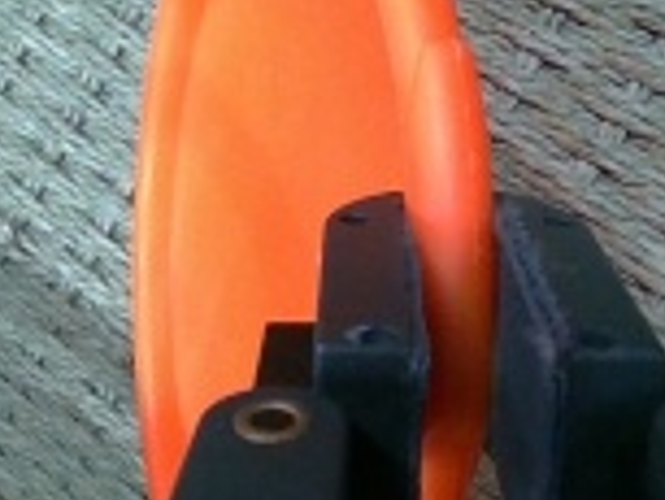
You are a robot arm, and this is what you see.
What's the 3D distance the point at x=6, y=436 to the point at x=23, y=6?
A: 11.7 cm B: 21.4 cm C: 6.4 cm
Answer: A
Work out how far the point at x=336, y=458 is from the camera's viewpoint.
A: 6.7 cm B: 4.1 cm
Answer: A
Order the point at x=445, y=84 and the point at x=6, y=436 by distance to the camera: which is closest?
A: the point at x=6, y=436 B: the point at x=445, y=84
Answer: B
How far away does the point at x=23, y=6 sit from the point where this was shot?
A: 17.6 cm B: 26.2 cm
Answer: B
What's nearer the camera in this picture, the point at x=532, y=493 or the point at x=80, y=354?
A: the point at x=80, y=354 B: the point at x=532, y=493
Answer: B
